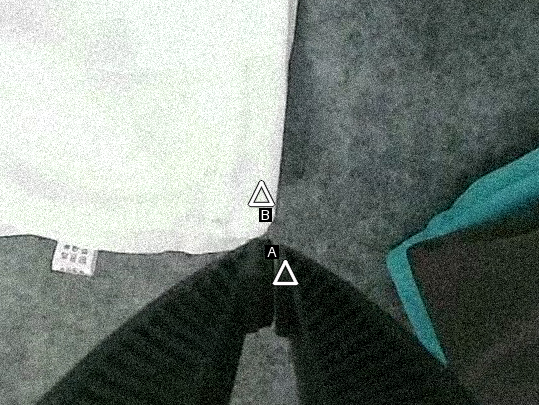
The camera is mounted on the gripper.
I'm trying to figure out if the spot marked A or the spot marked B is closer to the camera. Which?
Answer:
The spot marked A and the spot marked B differ in depth, and the closer of them is the spot marked A.
